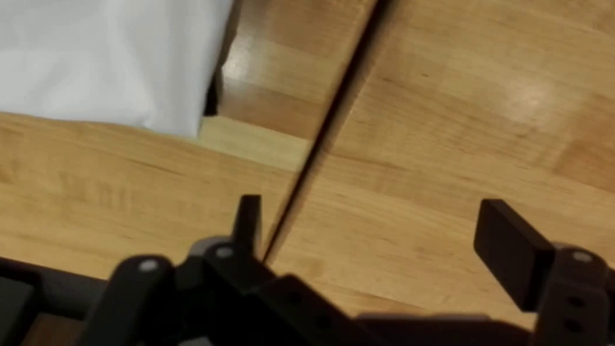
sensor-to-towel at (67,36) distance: 7 inches.
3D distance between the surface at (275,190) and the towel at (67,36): 6 inches.
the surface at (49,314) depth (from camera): 89 inches.
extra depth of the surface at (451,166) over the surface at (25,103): 2 inches.
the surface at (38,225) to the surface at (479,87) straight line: 13 inches.
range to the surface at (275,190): 11 inches.
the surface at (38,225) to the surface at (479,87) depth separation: 4 inches.
